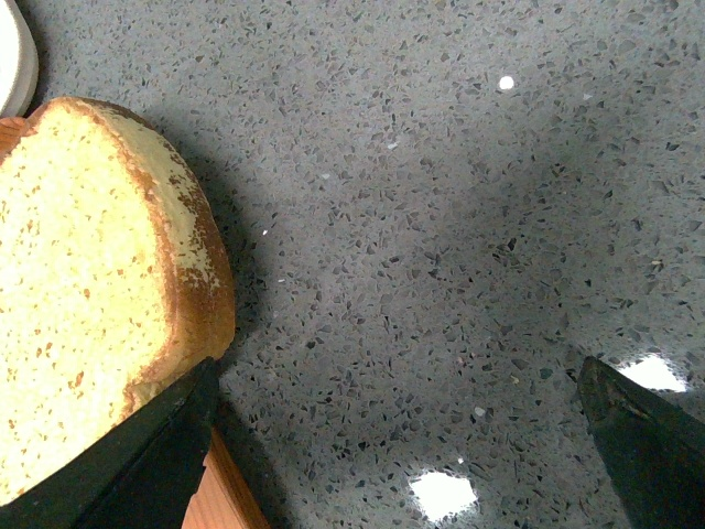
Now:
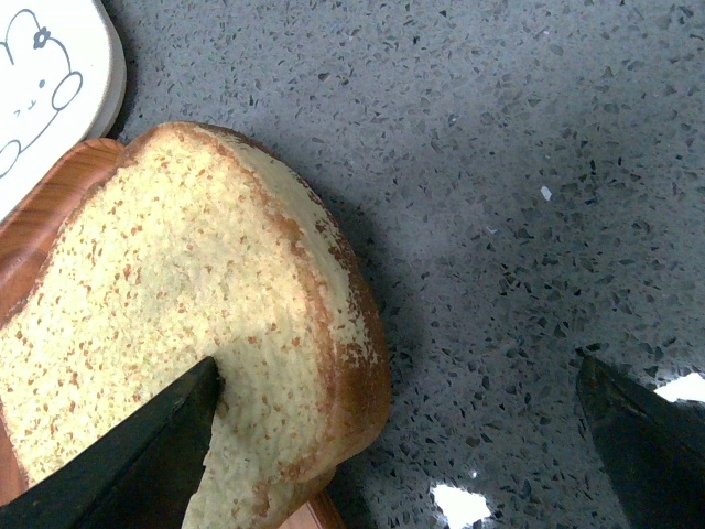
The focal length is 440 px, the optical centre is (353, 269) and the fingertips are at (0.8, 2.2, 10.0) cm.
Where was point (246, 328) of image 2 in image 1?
[115, 263]
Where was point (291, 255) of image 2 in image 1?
[145, 201]
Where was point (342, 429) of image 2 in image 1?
[184, 335]
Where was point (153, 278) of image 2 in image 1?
[49, 229]
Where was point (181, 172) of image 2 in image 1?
[67, 139]
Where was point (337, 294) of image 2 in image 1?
[180, 231]
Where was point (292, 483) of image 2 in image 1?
[151, 382]
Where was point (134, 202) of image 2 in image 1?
[34, 166]
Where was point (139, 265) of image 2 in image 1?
[38, 219]
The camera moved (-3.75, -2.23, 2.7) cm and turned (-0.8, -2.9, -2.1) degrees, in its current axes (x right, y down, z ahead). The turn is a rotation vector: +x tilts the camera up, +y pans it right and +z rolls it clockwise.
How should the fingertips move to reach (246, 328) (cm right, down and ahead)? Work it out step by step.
Match in image 1: (115, 263)
Lens distortion: small
With the camera's turn undone = (115, 263) rotated by (0.8, 2.9, 2.1) degrees = (143, 249)
Parallax in x = 143 - 246 = -103 px
Pixels from centre = 143 - 353 = -210 px
Depth = (focal length * move right - pixels from centre * move ahead) / parallax = (440 * (-3.75) - (-210) * 2.7) / (-103) = (-1650 - (-567)) / (-103) = -1083 / (-103) = 10.5 cm
Right of the camera = (x - centre x) * depth / focal length = (246 - 353) * 10.5 / 440 = -2.6 cm
Down from the camera = (y - centre y) * depth / focal length = (328 - 269) * 10.5 / 440 = 1.4 cm
From the fingertips = (right, down, depth) - fingertips = (-2.6, 1.4, 10.5) - (0.8, 2.2, 10.0) = (-3.4, -0.8, 0.5) cm
Between the fingers? maybe
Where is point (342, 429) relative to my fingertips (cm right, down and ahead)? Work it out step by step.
Match in image 1: (184, 335)
Lens distortion: small
With the camera's turn undone = (184, 335) rotated by (0.8, 2.9, 2.1) degrees = (207, 322)
Parallax in x = 207 - 342 = -135 px
Pixels from centre = 207 - 353 = -146 px
Depth = (focal length * move right - pixels from centre * move ahead) / parallax = (440 * (-3.75) - (-146) * 2.7) / (-135) = (-1650 - (-394.2)) / (-135) = -1255.8 / (-135) = 9.3 cm
Right of the camera = (x - centre x) * depth / focal length = (342 - 353) * 9.3 / 440 = -0.2 cm
Down from the camera = (y - centre y) * depth / focal length = (429 - 269) * 9.3 / 440 = 3.4 cm
From the fingertips = (right, down, depth) - fingertips = (-0.2, 3.4, 9.3) - (0.8, 2.2, 10.0) = (-1.0, 1.2, -0.7) cm
Between the fingers? yes
